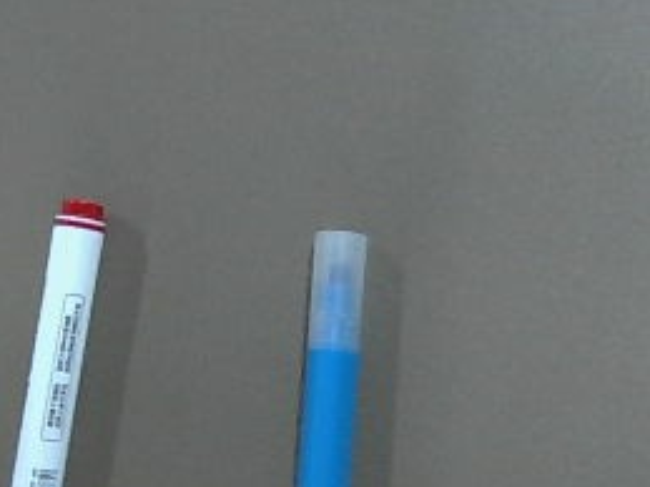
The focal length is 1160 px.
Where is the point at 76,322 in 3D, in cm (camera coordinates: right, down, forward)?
(-7.5, 2.4, 34.9)

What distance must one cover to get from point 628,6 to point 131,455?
0.204 m

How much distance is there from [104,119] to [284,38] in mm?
63

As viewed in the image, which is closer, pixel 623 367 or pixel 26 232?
pixel 623 367

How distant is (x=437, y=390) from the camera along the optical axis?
347 mm

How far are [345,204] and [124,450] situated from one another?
0.102 metres

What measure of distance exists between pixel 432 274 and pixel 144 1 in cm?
12.8

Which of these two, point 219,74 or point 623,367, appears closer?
point 623,367

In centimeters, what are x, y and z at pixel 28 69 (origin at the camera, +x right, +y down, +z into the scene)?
(-9.6, -5.6, 37.4)

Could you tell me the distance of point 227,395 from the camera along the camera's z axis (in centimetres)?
35.4

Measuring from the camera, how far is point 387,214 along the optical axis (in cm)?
35.5

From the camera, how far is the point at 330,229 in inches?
14.00

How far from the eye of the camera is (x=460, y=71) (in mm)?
358

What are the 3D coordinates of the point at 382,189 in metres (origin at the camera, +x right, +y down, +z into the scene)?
(0.018, -0.017, 0.356)

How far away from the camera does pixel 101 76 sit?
1.218ft

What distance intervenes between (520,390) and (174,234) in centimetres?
11.6

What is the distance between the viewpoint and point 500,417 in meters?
0.344

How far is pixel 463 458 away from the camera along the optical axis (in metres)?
0.344

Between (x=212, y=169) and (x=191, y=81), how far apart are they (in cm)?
2.9

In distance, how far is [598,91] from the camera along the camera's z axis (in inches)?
13.85
